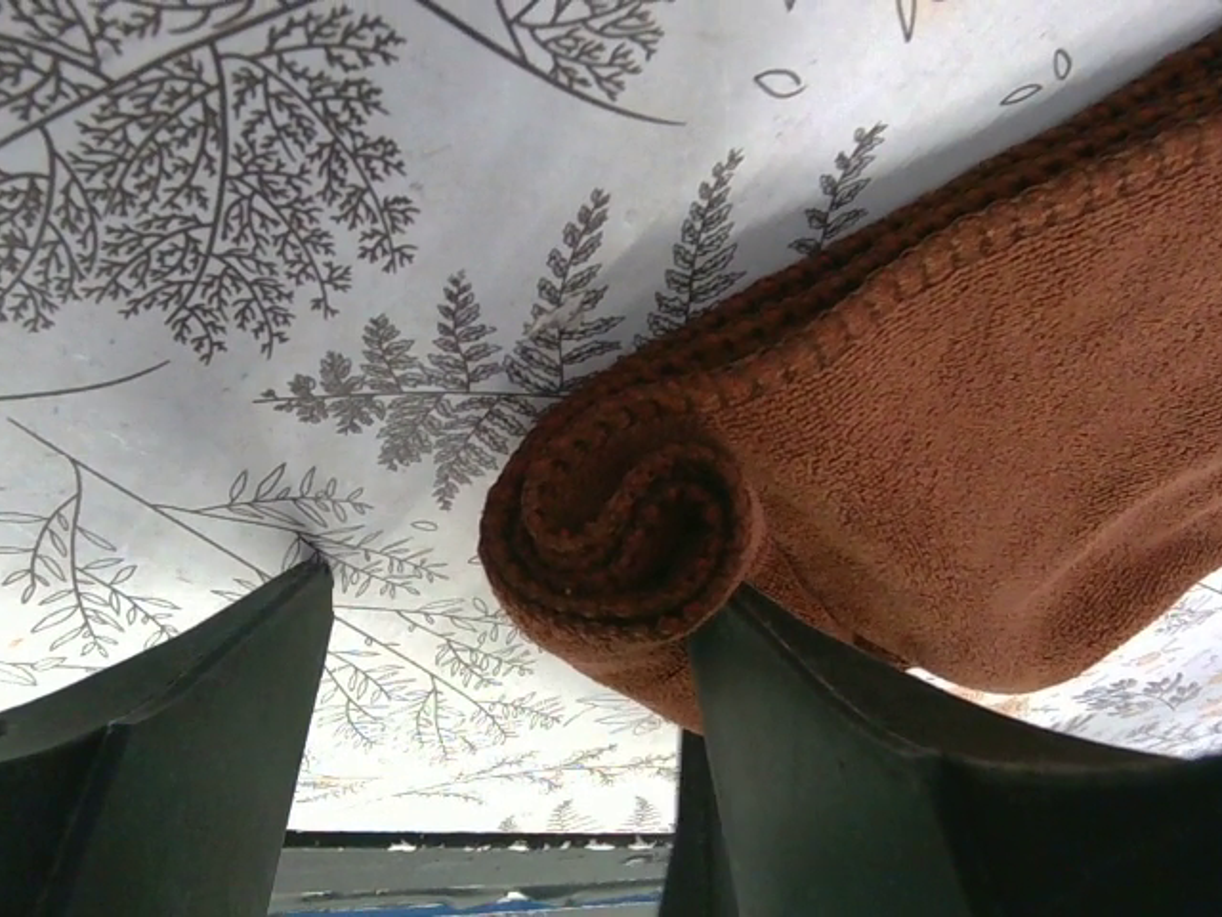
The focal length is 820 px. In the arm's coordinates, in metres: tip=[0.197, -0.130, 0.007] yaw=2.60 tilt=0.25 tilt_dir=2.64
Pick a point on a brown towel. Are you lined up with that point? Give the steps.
Brown towel: pixel (978, 428)
Spot straight below the gripper: (504, 574)
Offset right in the picture ≈ 0.087 m
Offset up in the picture ≈ 0.018 m
Picture right, in the arm's axes = (cos(yaw), sin(yaw)) = (cos(2.60), sin(2.60)) = (-0.857, 0.516)
Picture up, in the arm's axes = (-sin(yaw), cos(yaw)) = (-0.516, -0.857)
Move = offset right × picture right + offset up × picture up = 0.087 × (-0.857, 0.516) + 0.018 × (-0.516, -0.857) = (-0.084, 0.029) m
New position = tip + move = (0.197, -0.130) + (-0.084, 0.029) = (0.113, -0.101) m
Length of the move = √((-0.084)² + 0.029²) = 0.089 m
Lined up (within 0.02 m)? 0.089 ≥ 0.02, so no
